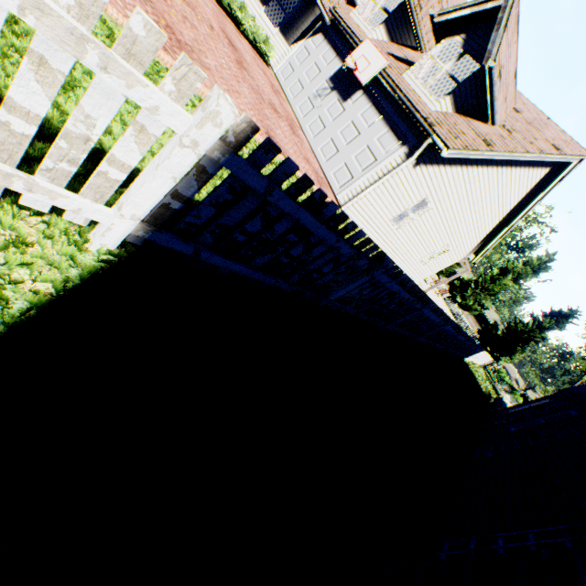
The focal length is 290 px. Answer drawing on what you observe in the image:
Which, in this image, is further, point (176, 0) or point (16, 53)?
point (176, 0)

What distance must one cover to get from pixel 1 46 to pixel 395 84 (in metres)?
10.8

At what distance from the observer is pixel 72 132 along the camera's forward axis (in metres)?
1.43

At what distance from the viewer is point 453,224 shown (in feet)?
43.6

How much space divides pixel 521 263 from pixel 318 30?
38.6m

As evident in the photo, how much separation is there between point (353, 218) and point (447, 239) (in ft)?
21.2

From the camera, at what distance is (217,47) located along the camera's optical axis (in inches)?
319

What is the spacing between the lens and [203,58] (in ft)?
21.6

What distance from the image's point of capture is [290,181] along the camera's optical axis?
22.1 feet

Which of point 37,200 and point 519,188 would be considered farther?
point 519,188

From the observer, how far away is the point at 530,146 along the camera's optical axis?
9.83m

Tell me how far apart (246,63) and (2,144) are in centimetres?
1156

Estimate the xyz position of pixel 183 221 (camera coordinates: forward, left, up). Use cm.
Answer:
(213, 79, 52)

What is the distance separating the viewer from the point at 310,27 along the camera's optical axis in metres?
13.5

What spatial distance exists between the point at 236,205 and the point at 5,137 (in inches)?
47.7

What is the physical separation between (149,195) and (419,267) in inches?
657

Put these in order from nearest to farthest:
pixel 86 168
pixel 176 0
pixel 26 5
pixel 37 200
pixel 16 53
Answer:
pixel 26 5 → pixel 37 200 → pixel 86 168 → pixel 16 53 → pixel 176 0

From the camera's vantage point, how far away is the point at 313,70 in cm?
1284

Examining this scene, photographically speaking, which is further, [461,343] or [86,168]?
[461,343]

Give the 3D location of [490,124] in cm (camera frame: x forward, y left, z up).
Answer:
(998, -672, 573)

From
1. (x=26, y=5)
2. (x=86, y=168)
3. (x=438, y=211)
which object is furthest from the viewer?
(x=438, y=211)

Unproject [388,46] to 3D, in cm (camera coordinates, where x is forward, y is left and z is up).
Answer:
(1170, -382, 985)

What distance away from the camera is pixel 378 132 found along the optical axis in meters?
10.2
